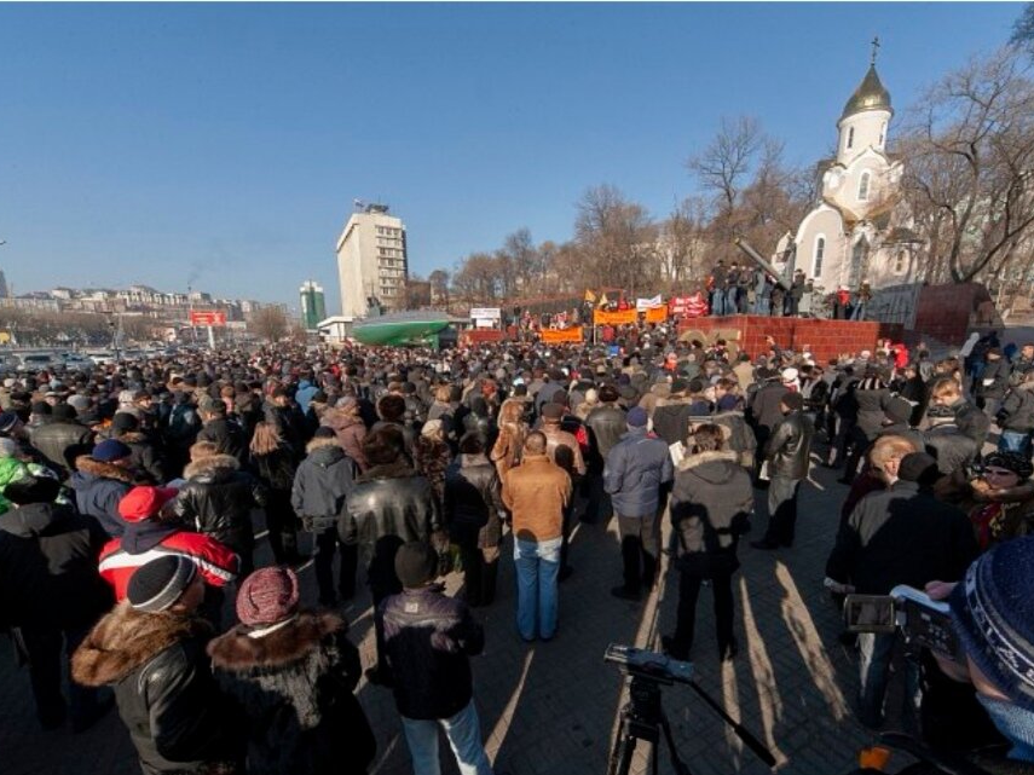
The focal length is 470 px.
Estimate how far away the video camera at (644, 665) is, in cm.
193.5
